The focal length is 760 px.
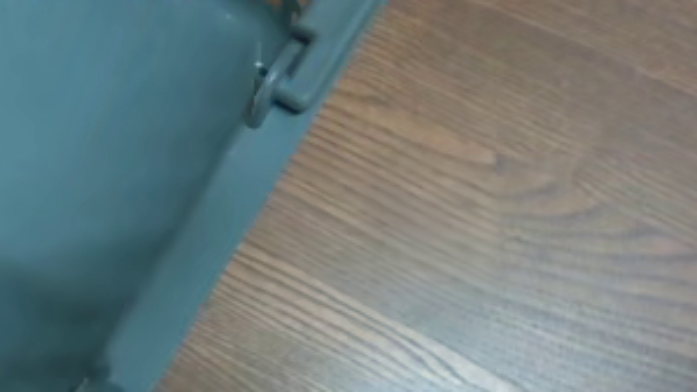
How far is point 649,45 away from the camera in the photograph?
1.734 ft

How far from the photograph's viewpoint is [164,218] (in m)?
0.441

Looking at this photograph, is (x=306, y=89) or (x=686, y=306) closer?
(x=306, y=89)

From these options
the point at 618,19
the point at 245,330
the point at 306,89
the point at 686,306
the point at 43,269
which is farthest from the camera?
the point at 618,19

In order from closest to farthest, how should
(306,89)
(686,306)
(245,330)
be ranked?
(306,89), (245,330), (686,306)

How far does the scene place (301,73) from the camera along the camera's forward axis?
201 millimetres

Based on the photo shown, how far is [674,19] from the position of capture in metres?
0.535

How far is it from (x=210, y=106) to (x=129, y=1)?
0.283 ft

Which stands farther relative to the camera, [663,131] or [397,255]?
[663,131]

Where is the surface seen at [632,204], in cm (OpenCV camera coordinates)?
(16.8, 0.7, 50.0)

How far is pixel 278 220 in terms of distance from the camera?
0.471 metres

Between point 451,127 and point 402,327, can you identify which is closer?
point 402,327

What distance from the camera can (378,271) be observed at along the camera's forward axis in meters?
0.470

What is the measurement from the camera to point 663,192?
0.504 meters

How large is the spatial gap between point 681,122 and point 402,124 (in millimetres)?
170

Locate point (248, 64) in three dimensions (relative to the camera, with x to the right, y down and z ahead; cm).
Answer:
(-6.2, -8.0, 47.1)

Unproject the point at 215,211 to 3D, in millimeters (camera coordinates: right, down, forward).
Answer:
(-34, 4, 191)

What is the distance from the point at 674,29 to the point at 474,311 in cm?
22.2

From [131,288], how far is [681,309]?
12.81 inches

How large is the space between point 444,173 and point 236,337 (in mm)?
163

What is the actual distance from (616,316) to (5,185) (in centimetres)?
37.3

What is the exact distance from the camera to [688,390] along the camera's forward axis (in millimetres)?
474

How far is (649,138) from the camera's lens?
512 millimetres
